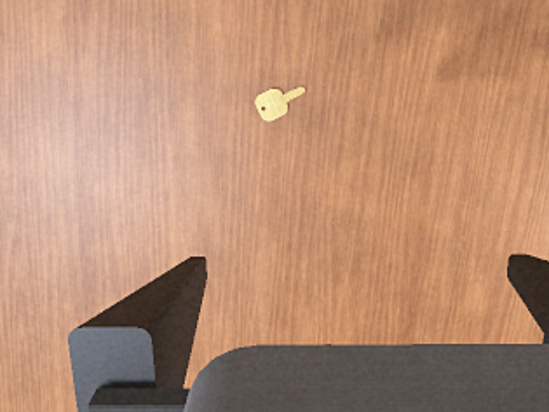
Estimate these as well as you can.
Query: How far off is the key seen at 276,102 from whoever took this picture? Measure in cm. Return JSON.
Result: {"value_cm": 40.3}
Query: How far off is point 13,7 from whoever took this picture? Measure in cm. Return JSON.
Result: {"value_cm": 38.3}
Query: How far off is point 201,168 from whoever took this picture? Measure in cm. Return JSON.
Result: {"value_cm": 42.4}
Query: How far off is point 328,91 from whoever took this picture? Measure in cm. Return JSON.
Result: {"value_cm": 40.4}
